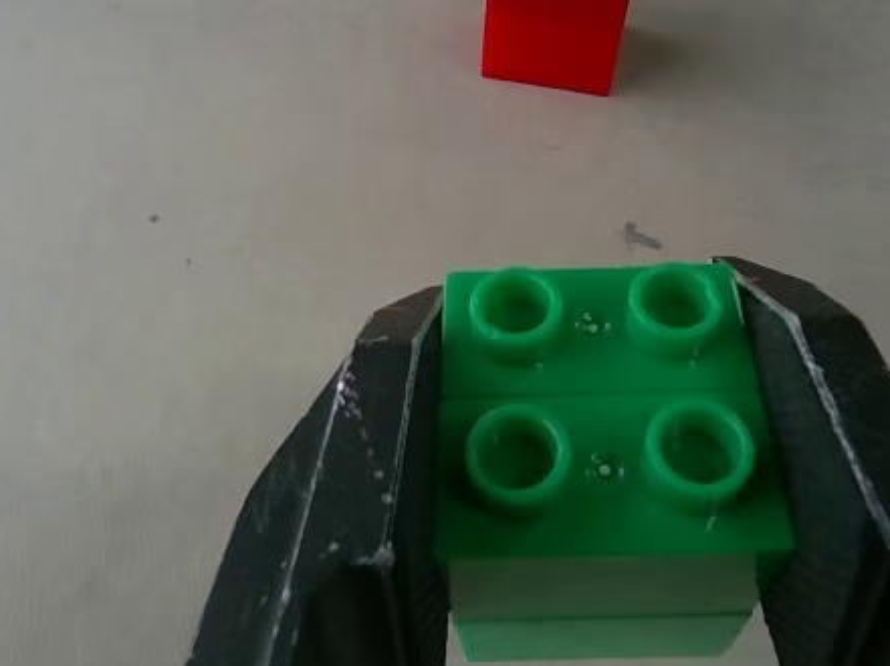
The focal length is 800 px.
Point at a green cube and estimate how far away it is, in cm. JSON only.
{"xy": [616, 511], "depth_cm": 7.2}
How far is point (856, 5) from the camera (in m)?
0.205
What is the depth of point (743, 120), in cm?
17.3
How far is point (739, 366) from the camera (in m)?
0.082
